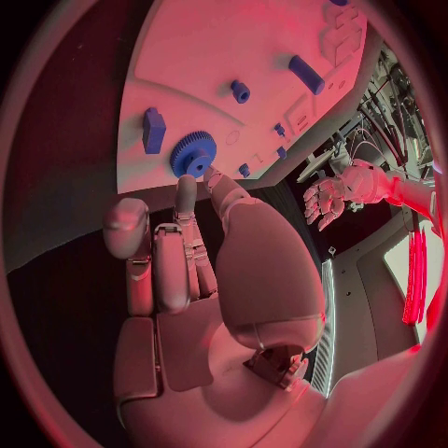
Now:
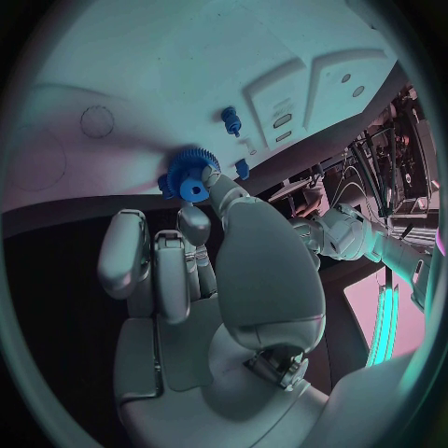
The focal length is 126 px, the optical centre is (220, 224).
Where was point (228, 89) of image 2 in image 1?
[278, 116]
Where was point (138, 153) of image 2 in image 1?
[238, 151]
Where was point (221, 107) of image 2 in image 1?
[275, 124]
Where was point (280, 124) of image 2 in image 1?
[301, 122]
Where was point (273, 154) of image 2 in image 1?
[298, 138]
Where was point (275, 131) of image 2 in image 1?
[299, 126]
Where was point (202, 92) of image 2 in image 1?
[269, 120]
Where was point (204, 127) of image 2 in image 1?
[267, 134]
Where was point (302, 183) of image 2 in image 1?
[327, 154]
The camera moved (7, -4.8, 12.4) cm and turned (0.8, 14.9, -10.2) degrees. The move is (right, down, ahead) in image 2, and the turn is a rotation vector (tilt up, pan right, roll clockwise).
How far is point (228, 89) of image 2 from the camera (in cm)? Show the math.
In image 1: (278, 116)
Lens distortion: too large to triangulate
Estimated depth ≈ 7.4 cm
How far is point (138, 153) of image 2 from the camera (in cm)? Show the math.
In image 1: (238, 151)
Lens distortion: too large to triangulate
Estimated depth ≈ 9.5 cm
